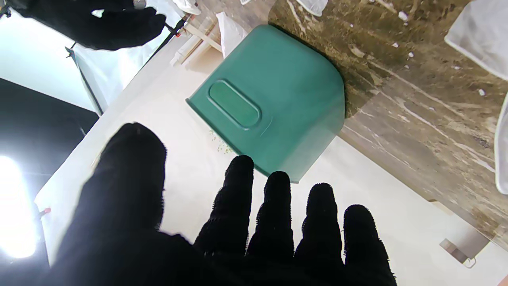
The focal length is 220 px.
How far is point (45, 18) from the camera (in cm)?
24.1
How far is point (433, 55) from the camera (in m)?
0.137
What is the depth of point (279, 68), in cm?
24.9
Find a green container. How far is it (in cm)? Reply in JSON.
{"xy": [274, 103], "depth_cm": 24.1}
